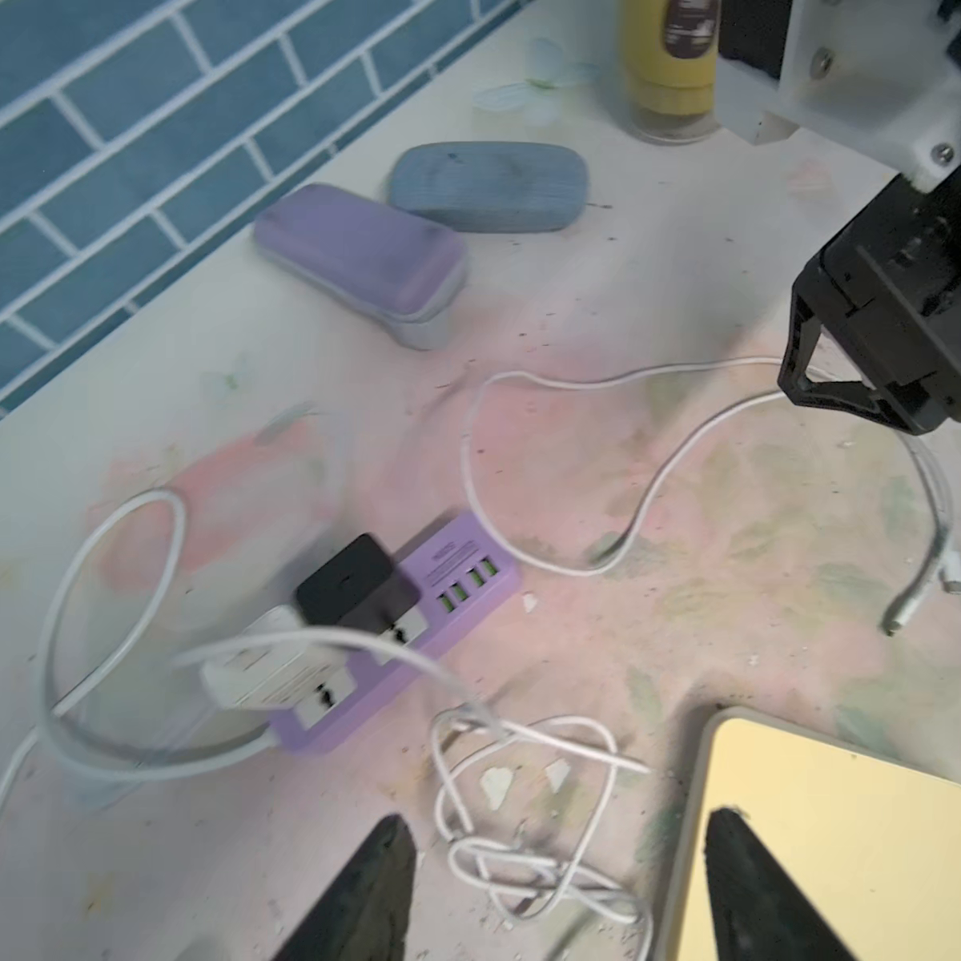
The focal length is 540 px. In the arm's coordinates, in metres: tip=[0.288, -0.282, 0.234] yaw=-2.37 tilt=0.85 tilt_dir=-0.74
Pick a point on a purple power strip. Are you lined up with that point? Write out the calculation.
Purple power strip: at (455, 552)
Where the gripper would land, going straight down: (583, 769)
Error right in the image ≈ -0.073 m
Error up in the image ≈ 0.110 m
Image right, in the arm's axes = (cos(yaw), sin(yaw)) = (cos(-2.37), sin(-2.37)) = (-0.717, -0.697)
Image up, in the arm's axes = (-sin(yaw), cos(yaw)) = (0.697, -0.717)
Move = error right × image right + error up × image up = -0.073 × (-0.717, -0.697) + 0.110 × (0.697, -0.717) = (0.129, -0.028) m
New position = tip + move = (0.288, -0.282) + (0.129, -0.028) = (0.417, -0.310) m
Distance to move = √(0.129² + (-0.028)²) = 0.132 m
Lined up (within 0.02 m)? 0.132 ≥ 0.02, so no
